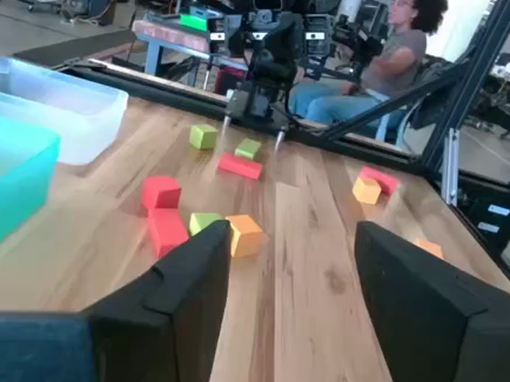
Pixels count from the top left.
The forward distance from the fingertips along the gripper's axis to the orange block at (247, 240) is 231 mm.
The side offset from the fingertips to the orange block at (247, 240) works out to 28 mm left.
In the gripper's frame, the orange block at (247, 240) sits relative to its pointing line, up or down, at 133 mm down.
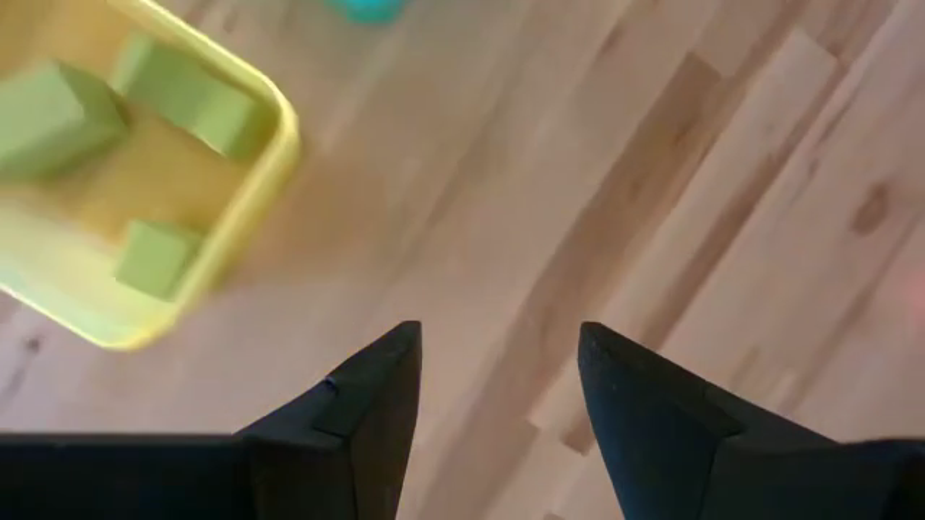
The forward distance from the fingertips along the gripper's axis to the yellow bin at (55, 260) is 118 mm.
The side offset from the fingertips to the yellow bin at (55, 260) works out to 213 mm left.
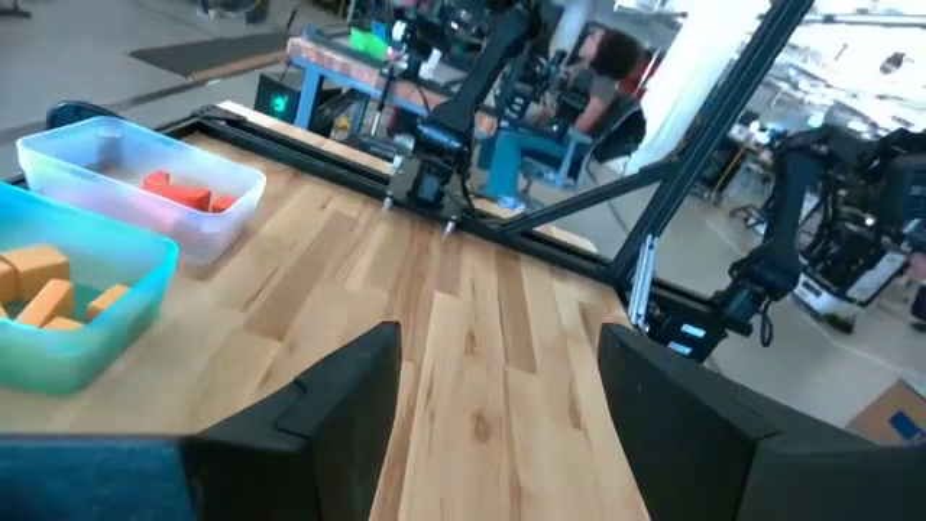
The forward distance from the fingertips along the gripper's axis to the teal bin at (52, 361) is 148 mm.
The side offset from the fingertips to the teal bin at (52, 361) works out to 263 mm left.
